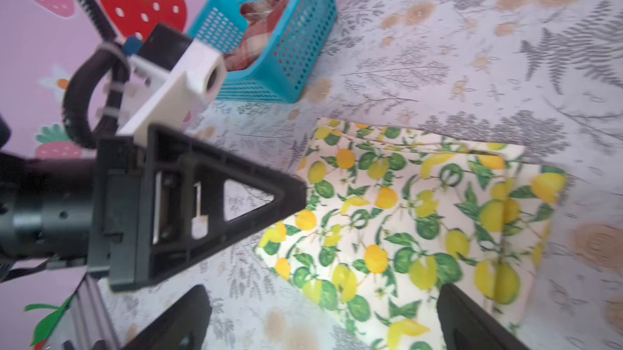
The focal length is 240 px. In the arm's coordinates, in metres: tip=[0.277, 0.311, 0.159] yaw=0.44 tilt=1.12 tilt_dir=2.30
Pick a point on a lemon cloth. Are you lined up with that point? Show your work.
Lemon cloth: pixel (399, 228)
Spot straight below the gripper: (408, 313)
Gap right in the picture ≈ 0.007 m (as if seen from straight overhead; perspective puts the point's pixel left of the landing spot)
Gap up in the picture ≈ 0.065 m
Picture right, in the arm's axes = (cos(yaw), sin(yaw)) = (cos(0.44), sin(0.44)) = (0.905, 0.426)
Picture up, in the arm's axes = (-sin(yaw), cos(yaw)) = (-0.426, 0.905)
Move = gap right · picture right + gap up · picture up = 0.007 · (0.905, 0.426) + 0.065 · (-0.426, 0.905) = (-0.021, 0.062) m
Goal = tip + move = (0.277, 0.311) + (-0.021, 0.062) = (0.256, 0.373) m
Distance to move = √((-0.021)² + 0.062²) = 0.065 m
Lined up (within 0.02 m)? 0.065 ≥ 0.02, so no
